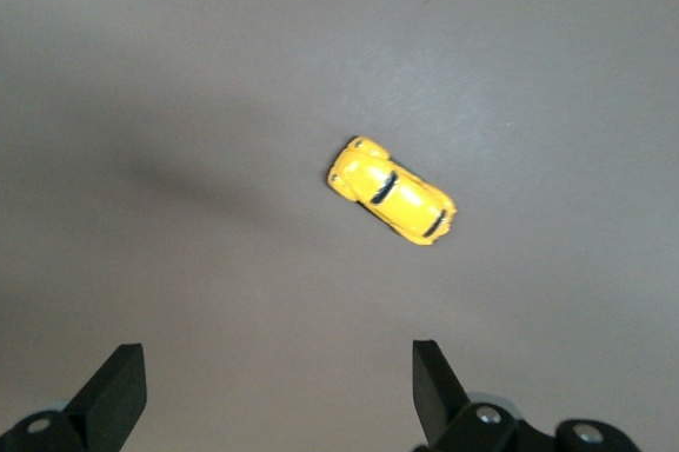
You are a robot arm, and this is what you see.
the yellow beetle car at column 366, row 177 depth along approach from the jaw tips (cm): 18
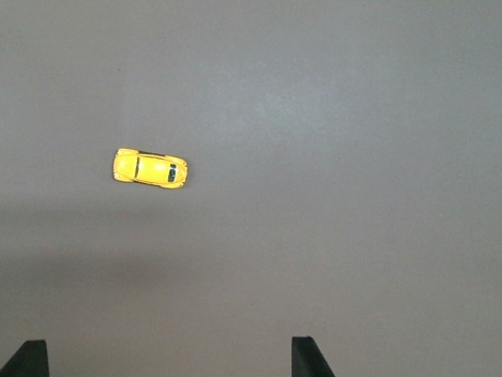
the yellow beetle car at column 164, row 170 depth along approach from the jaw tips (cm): 42
